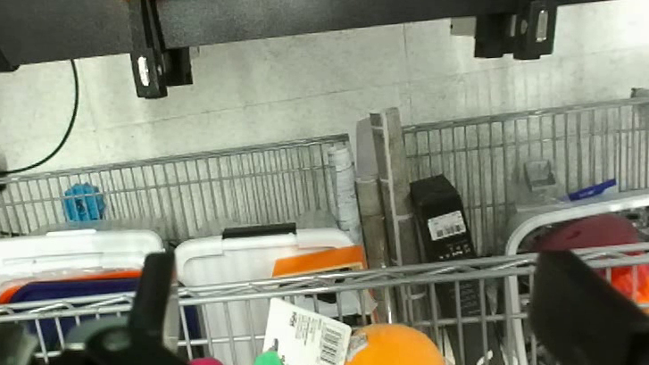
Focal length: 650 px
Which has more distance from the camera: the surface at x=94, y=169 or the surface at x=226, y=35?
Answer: The surface at x=94, y=169
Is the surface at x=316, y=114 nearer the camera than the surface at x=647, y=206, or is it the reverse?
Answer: The surface at x=647, y=206
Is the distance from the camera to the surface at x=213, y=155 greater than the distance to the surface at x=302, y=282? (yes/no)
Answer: Yes
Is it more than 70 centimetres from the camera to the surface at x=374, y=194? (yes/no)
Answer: Yes
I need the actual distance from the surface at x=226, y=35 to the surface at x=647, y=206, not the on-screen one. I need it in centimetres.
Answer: 82.7 centimetres
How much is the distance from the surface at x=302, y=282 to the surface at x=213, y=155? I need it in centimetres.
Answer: 67.8 centimetres
